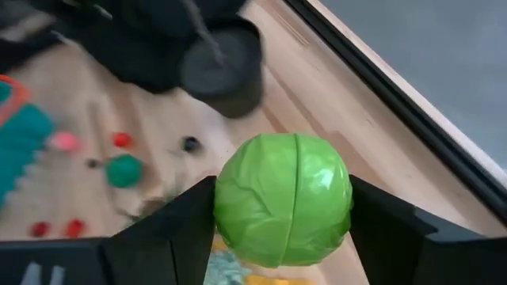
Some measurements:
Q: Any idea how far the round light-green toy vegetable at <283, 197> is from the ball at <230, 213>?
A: 2.0 cm
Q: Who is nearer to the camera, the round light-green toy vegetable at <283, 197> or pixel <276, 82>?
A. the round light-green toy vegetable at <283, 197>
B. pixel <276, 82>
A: A. the round light-green toy vegetable at <283, 197>
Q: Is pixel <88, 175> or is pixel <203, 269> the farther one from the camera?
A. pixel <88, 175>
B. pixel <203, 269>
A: A. pixel <88, 175>
